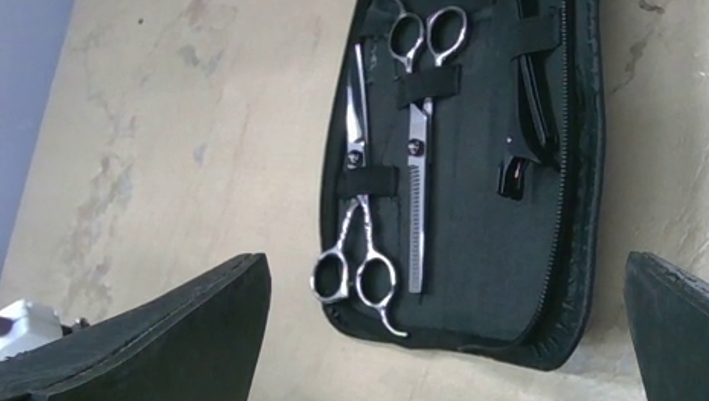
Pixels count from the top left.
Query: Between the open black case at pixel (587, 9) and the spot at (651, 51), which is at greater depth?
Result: The spot at (651, 51).
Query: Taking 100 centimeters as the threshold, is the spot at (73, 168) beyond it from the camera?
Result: Nope.
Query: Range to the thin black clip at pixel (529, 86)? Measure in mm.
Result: Approx. 252 millimeters.
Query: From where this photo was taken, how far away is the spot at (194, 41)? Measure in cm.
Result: Approx. 54.5 centimeters.
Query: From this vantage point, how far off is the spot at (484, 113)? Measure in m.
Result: Approx. 0.304 meters.
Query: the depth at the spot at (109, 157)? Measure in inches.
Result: Approx. 24.2 inches.
